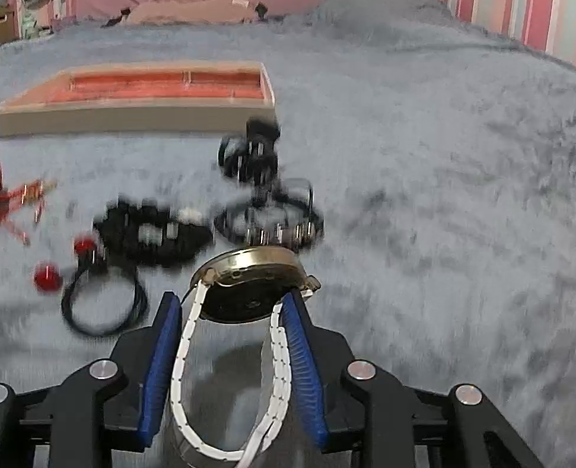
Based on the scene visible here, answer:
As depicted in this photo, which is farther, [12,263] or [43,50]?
[43,50]

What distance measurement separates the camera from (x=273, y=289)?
12.9cm

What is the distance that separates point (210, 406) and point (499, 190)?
33.1 centimetres

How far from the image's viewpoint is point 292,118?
1.412 feet

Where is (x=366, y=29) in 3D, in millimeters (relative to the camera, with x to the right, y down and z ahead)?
(291, -677, 1084)

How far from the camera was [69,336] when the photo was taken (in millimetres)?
144

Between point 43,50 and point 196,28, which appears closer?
point 43,50

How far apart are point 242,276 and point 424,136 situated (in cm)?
35.6

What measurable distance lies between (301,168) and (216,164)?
0.074 meters

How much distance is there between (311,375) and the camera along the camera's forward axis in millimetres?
80

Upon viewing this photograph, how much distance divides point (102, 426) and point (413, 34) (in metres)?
1.035

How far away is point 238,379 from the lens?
0.152 m

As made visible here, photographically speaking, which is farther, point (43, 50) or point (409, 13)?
point (409, 13)

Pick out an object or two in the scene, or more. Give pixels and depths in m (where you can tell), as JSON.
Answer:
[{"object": "gold-faced watch", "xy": [251, 285], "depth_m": 0.124}, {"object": "black scrunchie", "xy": [156, 237]}]

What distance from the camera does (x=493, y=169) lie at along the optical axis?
1.167ft

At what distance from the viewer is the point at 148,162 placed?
29.1 centimetres

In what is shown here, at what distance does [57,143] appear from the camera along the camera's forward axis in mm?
314

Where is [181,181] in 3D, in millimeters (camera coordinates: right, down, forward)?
(-82, -41, 275)
